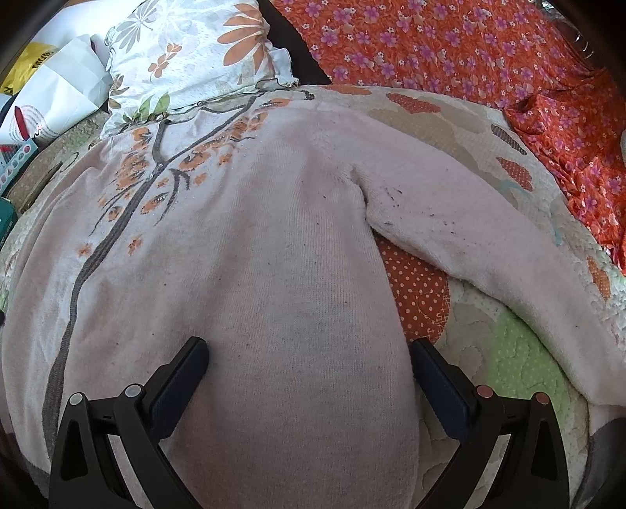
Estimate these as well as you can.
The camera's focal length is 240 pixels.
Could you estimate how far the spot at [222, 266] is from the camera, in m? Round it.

Approximately 0.12 metres

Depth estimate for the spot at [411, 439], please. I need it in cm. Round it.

Approximately 8 centimetres

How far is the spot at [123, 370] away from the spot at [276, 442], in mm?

Approximately 86 millimetres

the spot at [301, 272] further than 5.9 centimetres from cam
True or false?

True

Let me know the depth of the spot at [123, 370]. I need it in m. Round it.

Approximately 0.09 metres

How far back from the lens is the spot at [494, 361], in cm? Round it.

Approximately 9 centimetres

